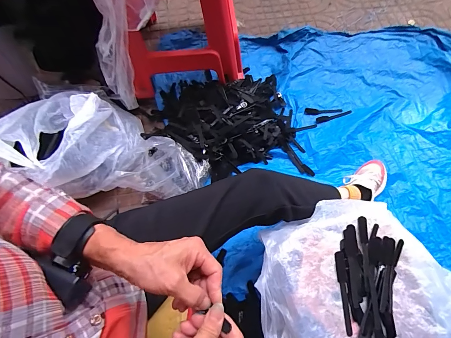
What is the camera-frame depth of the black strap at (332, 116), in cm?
102.2
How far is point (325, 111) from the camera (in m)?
1.032
